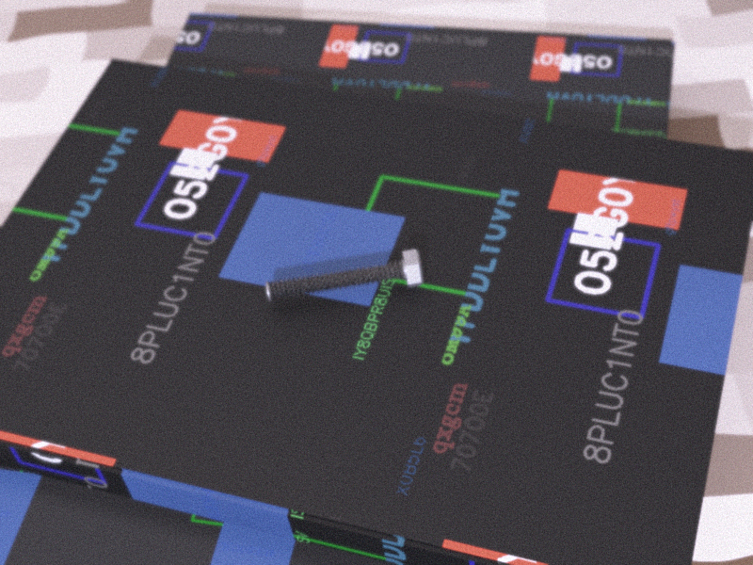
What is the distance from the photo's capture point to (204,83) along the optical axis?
0.340 metres

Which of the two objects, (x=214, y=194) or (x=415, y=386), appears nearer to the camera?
(x=415, y=386)

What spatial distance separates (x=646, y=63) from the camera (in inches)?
13.54

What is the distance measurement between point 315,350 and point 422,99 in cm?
9.7

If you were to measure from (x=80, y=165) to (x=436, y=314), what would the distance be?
0.354 feet

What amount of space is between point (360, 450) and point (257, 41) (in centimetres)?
15.4

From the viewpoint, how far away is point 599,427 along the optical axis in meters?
0.258

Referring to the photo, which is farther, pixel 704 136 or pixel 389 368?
pixel 704 136

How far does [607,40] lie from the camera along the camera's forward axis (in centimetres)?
35.2

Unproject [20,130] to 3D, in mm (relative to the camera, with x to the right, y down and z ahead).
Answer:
(-107, -46, 369)

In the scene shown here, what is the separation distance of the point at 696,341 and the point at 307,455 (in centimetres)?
8.8

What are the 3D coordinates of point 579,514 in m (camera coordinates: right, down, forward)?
(0.040, 0.046, 0.246)

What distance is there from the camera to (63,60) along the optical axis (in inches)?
15.28

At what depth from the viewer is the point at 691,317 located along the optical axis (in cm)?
27.3

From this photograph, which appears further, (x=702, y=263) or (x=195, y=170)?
(x=195, y=170)

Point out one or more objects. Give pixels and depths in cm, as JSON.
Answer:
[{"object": "bolt", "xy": [350, 278], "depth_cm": 28.4}]

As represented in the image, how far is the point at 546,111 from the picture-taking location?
1.102ft

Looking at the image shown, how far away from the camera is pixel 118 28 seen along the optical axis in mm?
396
